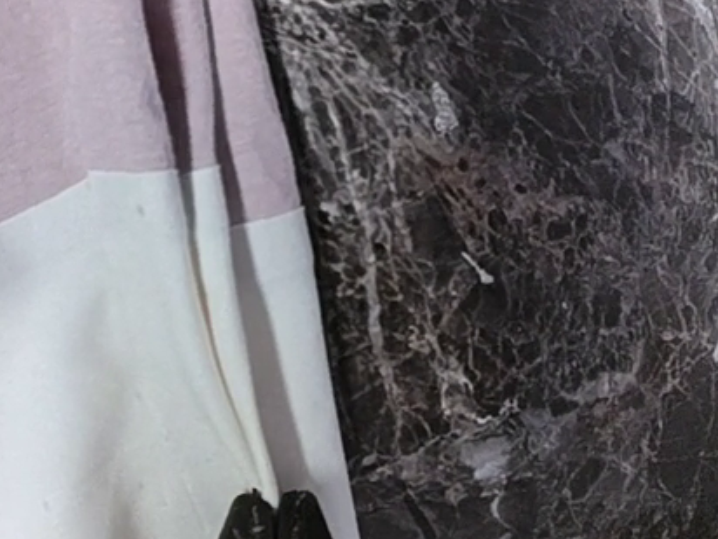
- How much distance separates the camera from point x=372, y=511?
- roughly 11.2 cm
- Is point x=494, y=232 at a shallower depth than point x=284, y=529? Write 1 for yes and 0 for no.
- 0
- Let me know whether point x=616, y=37 is farther from the camera than 18 cm. Write 1 for yes and 0 for no.
- 0
- Please tell me the depth of point x=426, y=2 as seen from the camera.
- roughly 9.7 cm
- Distance of point x=420, y=295 from camera < 21 cm? Write 1 for yes and 0 for no.
- 1
